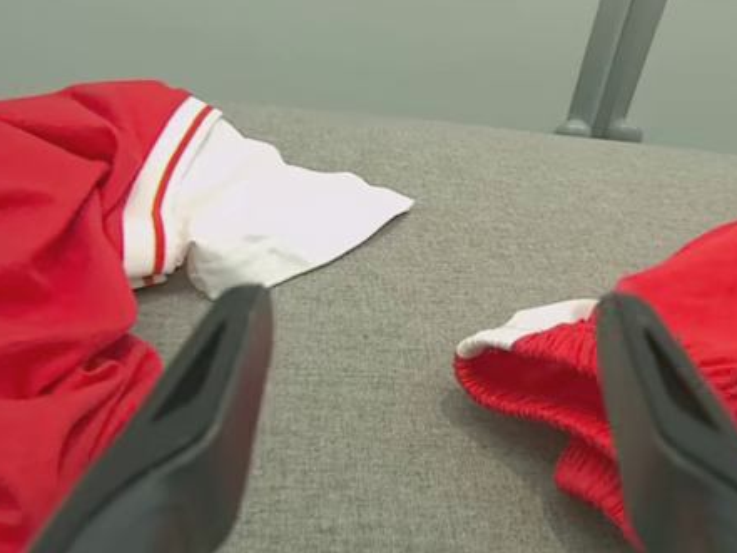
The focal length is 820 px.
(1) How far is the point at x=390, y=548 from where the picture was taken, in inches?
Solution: 9.1 inches.
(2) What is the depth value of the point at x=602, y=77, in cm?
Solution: 77.6 centimeters.
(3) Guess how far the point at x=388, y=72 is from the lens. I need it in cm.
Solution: 76.1 centimeters.
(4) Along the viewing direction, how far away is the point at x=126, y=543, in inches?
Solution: 2.8 inches.
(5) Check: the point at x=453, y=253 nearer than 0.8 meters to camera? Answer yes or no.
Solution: Yes.
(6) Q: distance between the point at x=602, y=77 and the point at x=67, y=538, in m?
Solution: 0.779 meters.
